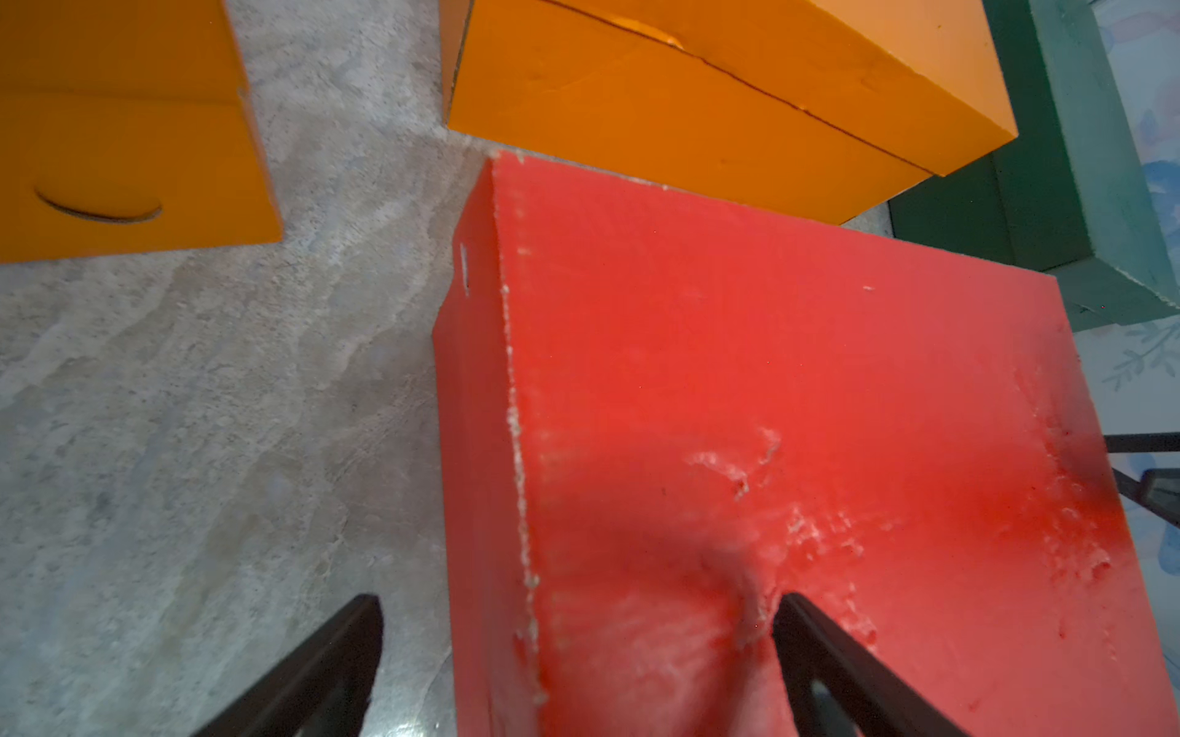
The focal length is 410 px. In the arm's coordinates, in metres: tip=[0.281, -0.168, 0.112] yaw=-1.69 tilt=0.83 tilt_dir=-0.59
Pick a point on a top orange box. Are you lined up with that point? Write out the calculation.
Top orange box: pixel (788, 105)
Going straight down, the gripper lands at: (582, 609)
Error right in the picture: about 0.134 m
Error up in the picture: about 0.211 m
Picture right, in the arm's axes = (cos(yaw), sin(yaw)) = (cos(-1.69), sin(-1.69)) = (-0.119, -0.993)
Picture up, in the arm's axes = (-sin(yaw), cos(yaw)) = (0.993, -0.119)
Move = error right * picture right + error up * picture up = 0.134 * (-0.119, -0.993) + 0.211 * (0.993, -0.119) = (0.194, -0.158) m
Goal = tip + move = (0.281, -0.168) + (0.194, -0.158) = (0.475, -0.326) m
Length of the move = sqrt(0.194^2 + (-0.158)^2) = 0.250 m
Lined up (within 0.02 m)? 0.250 >= 0.02, so no
